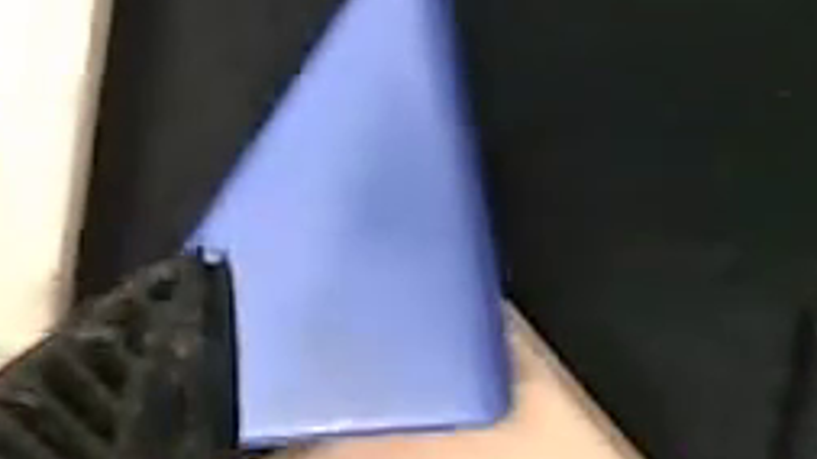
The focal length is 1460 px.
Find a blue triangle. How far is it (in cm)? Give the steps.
Location: (347, 221)
Opposite edges: (212, 211), (476, 165)
Size in pixels = sqrt((476 - 212)^2 + (211 - 165)^2) = 268 px
True size ≈ 2.6 cm
Depth = focal length * true size / size in pixels = 1460 * 2.6 / 268 = 14.2 cm
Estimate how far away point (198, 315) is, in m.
0.12
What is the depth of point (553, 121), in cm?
14.3
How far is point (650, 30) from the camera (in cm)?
14.0
